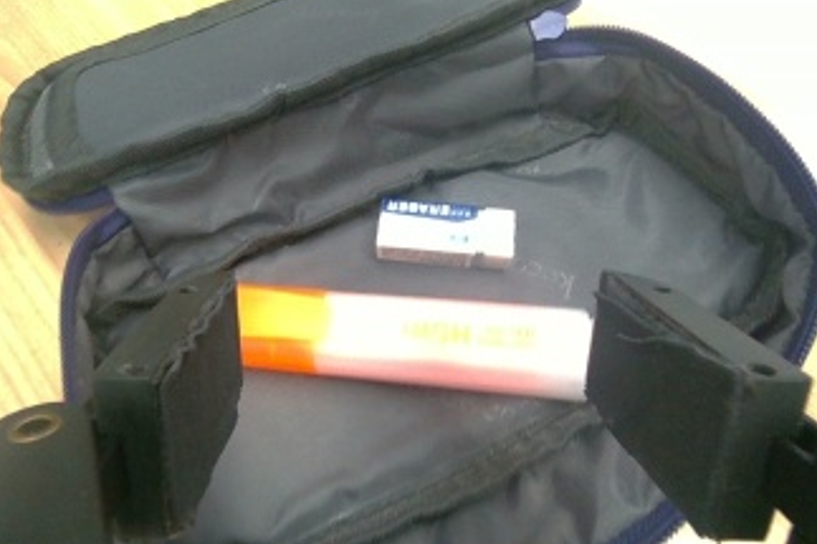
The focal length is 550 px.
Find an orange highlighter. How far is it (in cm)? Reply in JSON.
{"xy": [479, 345], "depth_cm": 15.0}
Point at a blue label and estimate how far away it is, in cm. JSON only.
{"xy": [441, 211], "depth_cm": 17.8}
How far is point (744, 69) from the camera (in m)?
0.225
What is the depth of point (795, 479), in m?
0.066
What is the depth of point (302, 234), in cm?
18.6
